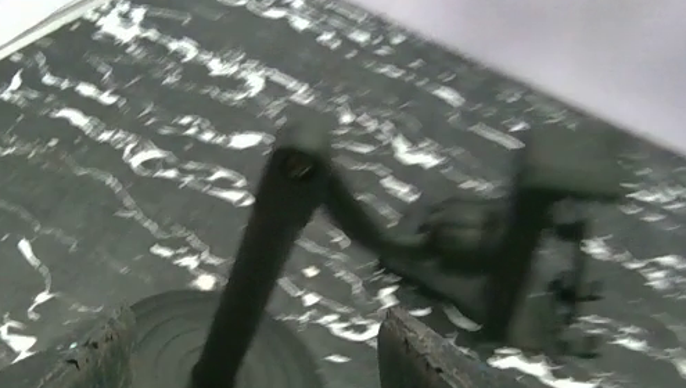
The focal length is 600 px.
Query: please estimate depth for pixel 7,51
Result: 40.7 centimetres
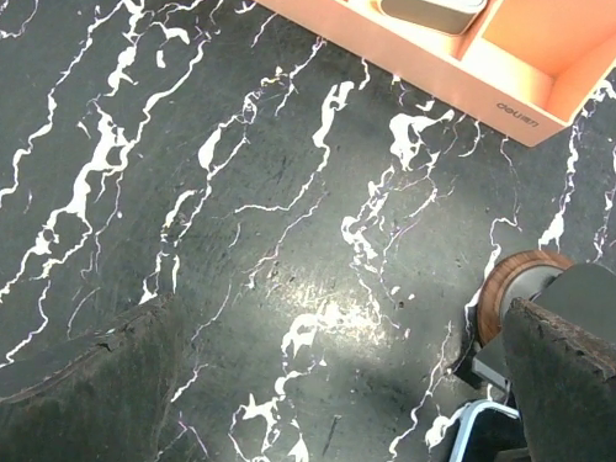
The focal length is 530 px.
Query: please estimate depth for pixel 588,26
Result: 33.2 centimetres
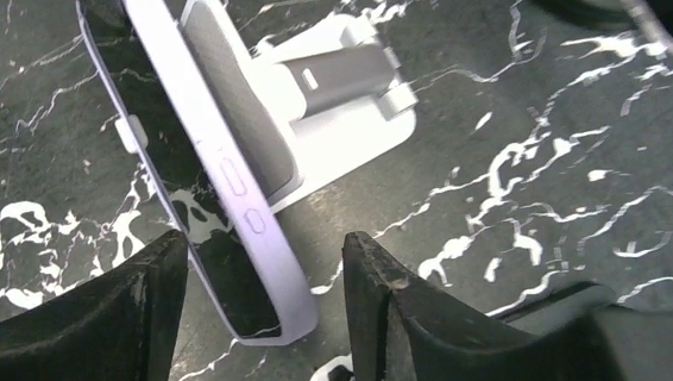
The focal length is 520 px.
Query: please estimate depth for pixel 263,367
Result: 22.9 centimetres
